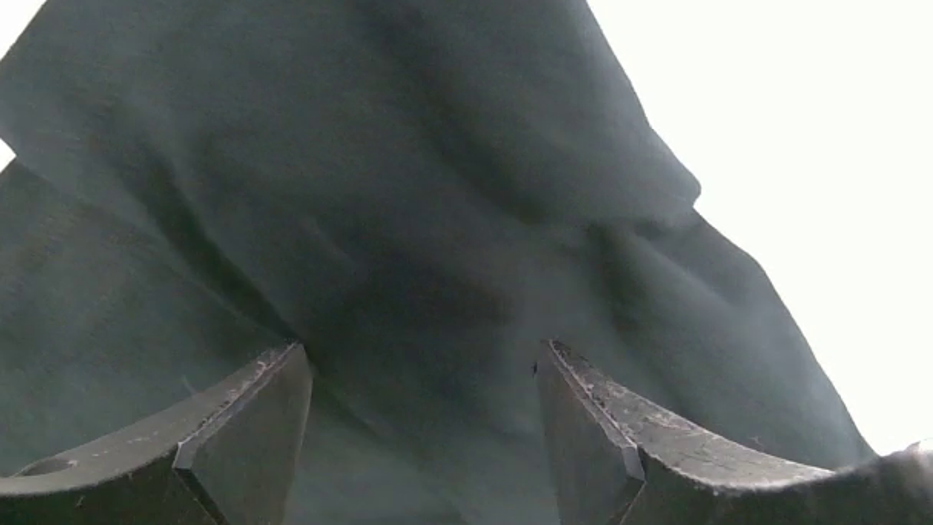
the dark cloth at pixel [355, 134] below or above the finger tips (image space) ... above
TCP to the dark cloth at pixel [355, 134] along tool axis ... 31 millimeters
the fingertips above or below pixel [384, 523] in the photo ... above
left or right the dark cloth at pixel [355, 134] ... left
